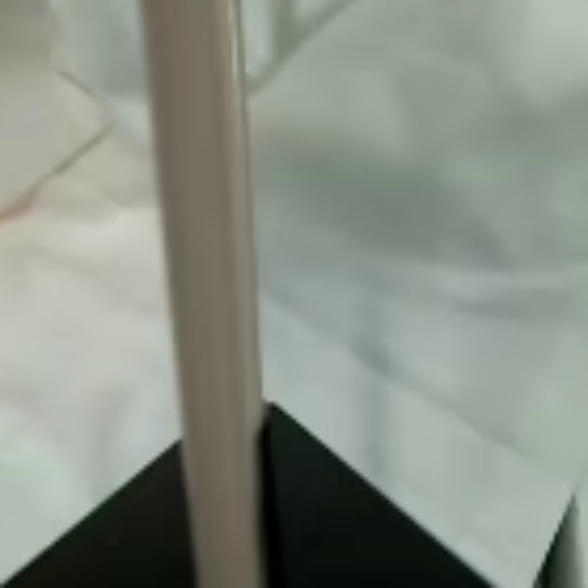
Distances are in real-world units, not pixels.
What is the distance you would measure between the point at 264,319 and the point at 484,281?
6.3 cm

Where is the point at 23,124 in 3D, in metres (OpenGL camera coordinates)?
(-0.070, 0.044, -0.261)

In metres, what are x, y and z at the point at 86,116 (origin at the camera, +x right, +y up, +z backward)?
(-0.055, 0.047, -0.266)

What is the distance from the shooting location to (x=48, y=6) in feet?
0.890

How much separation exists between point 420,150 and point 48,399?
12.4 cm

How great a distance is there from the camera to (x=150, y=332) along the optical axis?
254 millimetres

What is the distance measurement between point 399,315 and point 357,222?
0.091 ft

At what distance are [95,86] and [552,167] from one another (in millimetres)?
131

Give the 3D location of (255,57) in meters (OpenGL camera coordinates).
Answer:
(-0.011, 0.066, -0.282)

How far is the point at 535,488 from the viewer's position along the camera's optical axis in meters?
0.268

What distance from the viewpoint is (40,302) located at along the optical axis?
0.817ft

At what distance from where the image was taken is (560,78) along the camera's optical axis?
0.305m

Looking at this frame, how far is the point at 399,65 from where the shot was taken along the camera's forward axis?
0.965 ft

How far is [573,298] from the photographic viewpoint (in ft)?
0.943

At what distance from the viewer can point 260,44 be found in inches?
11.13

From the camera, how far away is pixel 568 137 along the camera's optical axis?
0.988ft

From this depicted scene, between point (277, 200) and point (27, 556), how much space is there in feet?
0.365
